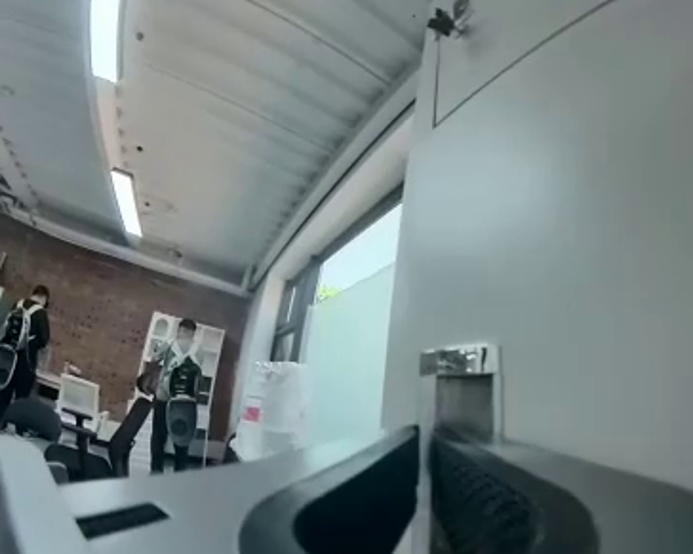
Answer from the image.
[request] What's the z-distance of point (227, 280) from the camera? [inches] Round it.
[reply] 171
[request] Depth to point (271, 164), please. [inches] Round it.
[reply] 96
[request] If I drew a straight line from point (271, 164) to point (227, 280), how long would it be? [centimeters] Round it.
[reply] 243
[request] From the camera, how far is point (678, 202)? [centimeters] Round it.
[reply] 5
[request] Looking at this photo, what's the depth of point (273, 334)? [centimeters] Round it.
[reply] 364
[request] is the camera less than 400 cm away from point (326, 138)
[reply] Yes.
